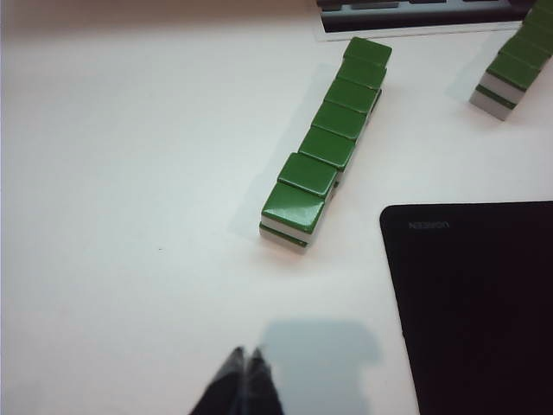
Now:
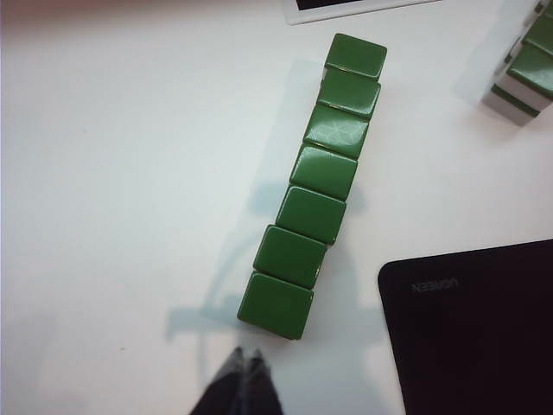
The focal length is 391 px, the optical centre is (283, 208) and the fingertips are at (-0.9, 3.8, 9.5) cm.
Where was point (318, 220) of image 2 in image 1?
[331, 151]
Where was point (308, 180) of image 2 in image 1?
[326, 122]
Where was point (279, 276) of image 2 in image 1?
[297, 186]
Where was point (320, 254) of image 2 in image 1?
[332, 175]
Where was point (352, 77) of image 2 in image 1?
[364, 64]
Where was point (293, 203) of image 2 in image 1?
[312, 138]
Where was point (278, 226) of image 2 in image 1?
[299, 153]
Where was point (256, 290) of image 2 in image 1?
[277, 194]
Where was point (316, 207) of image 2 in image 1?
[331, 141]
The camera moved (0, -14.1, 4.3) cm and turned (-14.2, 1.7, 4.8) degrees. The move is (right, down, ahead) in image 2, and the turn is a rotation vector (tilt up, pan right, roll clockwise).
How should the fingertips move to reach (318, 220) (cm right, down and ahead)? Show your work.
Match in image 1: (331, 151)
Lens distortion: small
Without the rotation = (331, 151) rotated by (14.2, -1.7, -4.8) degrees = (313, 43)
Parallax in y = 43 - 220 = -177 px
Pixels from centre = 43 - 208 = -165 px
Depth = (focal length * move down - pixels from centre * move ahead) / parallax = (391 * (-14.1) - (-165) * 4.3) / (-177) = (-5513.1 - (-709.5)) / (-177) = -4803.6 / (-177) = 27.1 cm
Right of the camera = (x - centre x) * depth / focal length = (318 - 283) * 27.1 / 391 = 2.4 cm
Down from the camera = (y - centre y) * depth / focal length = (220 - 208) * 27.1 / 391 = 0.8 cm
From the fingertips = (right, down, depth) - fingertips = (2.4, 0.8, 27.1) - (-0.9, 3.8, 9.5) = (3.3, -3.0, 17.6) cm
Between the fingers? no
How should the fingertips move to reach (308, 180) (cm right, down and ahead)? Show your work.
Match in image 1: (326, 122)
Lens distortion: small
Without the rotation = (326, 122) rotated by (14.2, -1.7, -4.8) degrees = (305, 9)
Parallax in y = 9 - 180 = -171 px
Pixels from centre = 9 - 208 = -199 px
Depth = (focal length * move down - pixels from centre * move ahead) / parallax = (391 * (-14.1) - (-199) * 4.3) / (-171) = (-5513.1 - (-855.7)) / (-171) = -4657.4 / (-171) = 27.2 cm
Right of the camera = (x - centre x) * depth / focal length = (308 - 283) * 27.2 / 391 = 1.7 cm
Down from the camera = (y - centre y) * depth / focal length = (180 - 208) * 27.2 / 391 = -1.9 cm
From the fingertips = (right, down, depth) - fingertips = (1.7, -1.9, 27.2) - (-0.9, 3.8, 9.5) = (2.6, -5.7, 17.7) cm
Between the fingers? no
